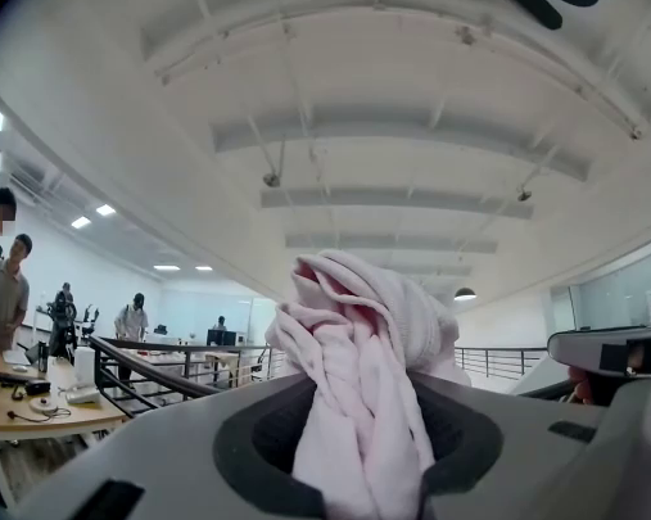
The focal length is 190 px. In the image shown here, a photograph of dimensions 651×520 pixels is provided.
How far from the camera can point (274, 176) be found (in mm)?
2045

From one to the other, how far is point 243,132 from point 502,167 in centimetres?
373.4

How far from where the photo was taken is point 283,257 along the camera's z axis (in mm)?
5050

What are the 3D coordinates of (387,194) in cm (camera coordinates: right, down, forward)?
(108.5, -120.3, 331.9)

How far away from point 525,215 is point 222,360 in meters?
6.855

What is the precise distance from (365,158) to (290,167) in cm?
116.3

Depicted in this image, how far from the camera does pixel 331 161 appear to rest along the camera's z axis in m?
2.817

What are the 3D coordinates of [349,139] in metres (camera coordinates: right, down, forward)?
(0.252, -1.440, 2.120)

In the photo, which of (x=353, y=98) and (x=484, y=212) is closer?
(x=353, y=98)

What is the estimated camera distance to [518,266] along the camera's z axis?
3306 millimetres

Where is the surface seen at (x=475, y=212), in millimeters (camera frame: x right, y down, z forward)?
(2803, -971, 3001)

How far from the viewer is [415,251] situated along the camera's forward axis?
459.6 centimetres

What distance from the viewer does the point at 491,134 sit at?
171.0 cm

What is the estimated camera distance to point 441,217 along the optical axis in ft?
11.674

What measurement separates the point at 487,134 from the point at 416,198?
160.8 cm

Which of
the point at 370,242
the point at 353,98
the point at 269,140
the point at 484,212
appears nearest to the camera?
the point at 353,98

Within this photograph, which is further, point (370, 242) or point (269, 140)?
point (370, 242)

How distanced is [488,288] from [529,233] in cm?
200.6

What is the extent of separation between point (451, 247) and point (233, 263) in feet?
15.862

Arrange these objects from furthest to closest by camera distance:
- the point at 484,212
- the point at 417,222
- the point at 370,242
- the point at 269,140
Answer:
1. the point at 370,242
2. the point at 417,222
3. the point at 484,212
4. the point at 269,140

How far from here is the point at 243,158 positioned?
2.688m

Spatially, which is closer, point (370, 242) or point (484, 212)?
point (484, 212)

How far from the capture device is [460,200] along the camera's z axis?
9.977 ft
